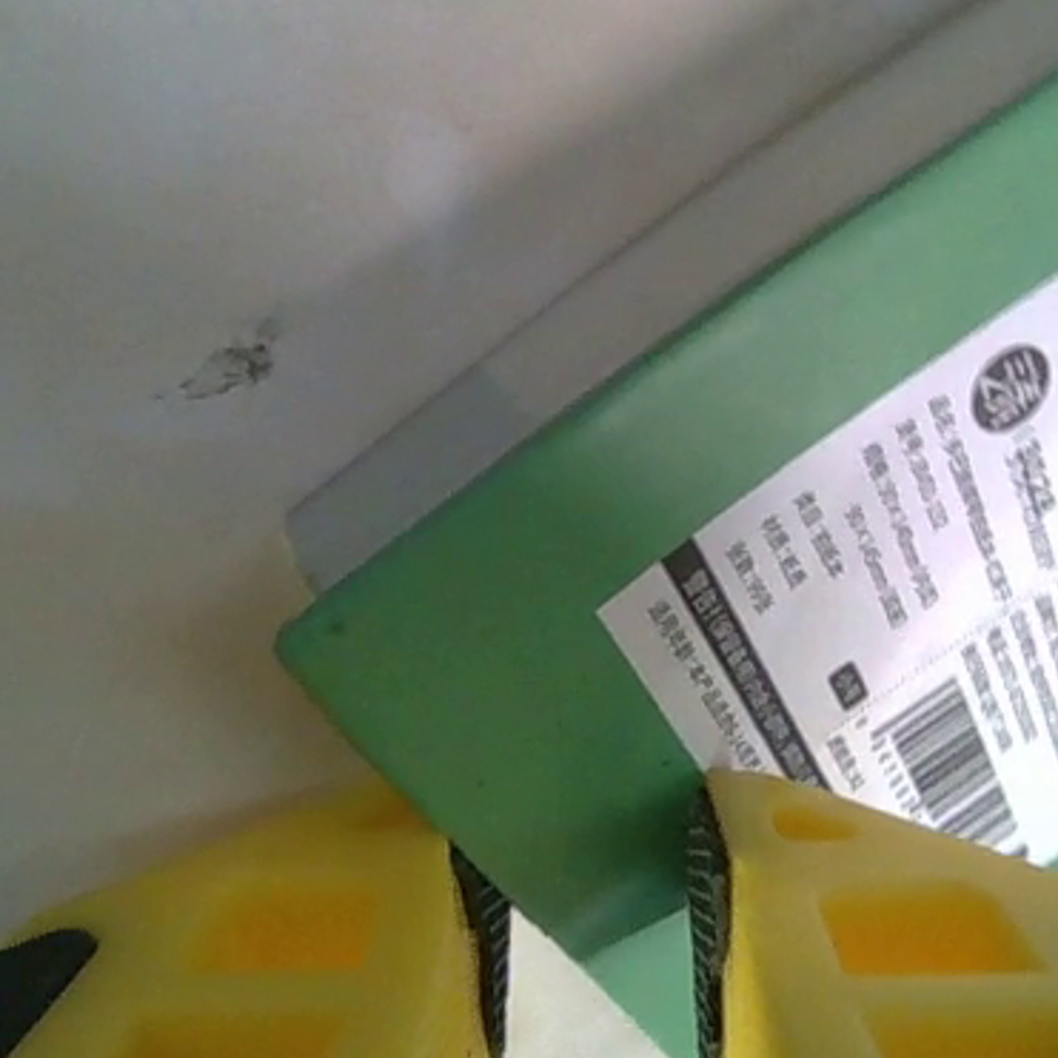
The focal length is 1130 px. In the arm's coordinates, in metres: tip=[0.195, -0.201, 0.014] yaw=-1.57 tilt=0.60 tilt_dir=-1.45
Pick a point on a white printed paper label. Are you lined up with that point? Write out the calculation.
White printed paper label: at (913, 571)
Going straight down, the gripper lands at: (604, 818)
Gap right in the image ≈ 0.019 m
Gap up in the image ≈ 0.024 m
Image right, in the arm's axes = (cos(yaw), sin(yaw)) = (cos(-1.57), sin(-1.57)) = (0.001, -1.000)
Image up, in the arm's axes = (-sin(yaw), cos(yaw)) = (1.000, 0.001)
Move = gap right × image right + gap up × image up = 0.019 × (0.001, -1.000) + 0.024 × (1.000, 0.001) = (0.024, -0.019) m
Target = tip + move = (0.195, -0.201) + (0.024, -0.019) = (0.219, -0.220) m
Distance to move = √(0.024² + (-0.019)²) = 0.031 m
Lined up (within 0.02 m)? 0.031 ≥ 0.02, so no
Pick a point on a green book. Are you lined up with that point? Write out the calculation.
Green book: at (529, 628)
Going straight down, the gripper lands at: (604, 818)
Gap right in the image ≈ -0.011 m
Gap up in the image ≈ 0.027 m
Image right, in the arm's axes = (cos(yaw), sin(yaw)) = (cos(-1.57), sin(-1.57)) = (0.001, -1.000)
Image up, in the arm's axes = (-sin(yaw), cos(yaw)) = (1.000, 0.001)
Move = gap right × image right + gap up × image up = -0.011 × (0.001, -1.000) + 0.027 × (1.000, 0.001) = (0.027, 0.011) m
Target = tip + move = (0.195, -0.201) + (0.027, 0.011) = (0.222, -0.190) m
Distance to move = √(0.027² + 0.011²) = 0.029 m
Lined up (within 0.02 m)? 0.029 ≥ 0.02, so no
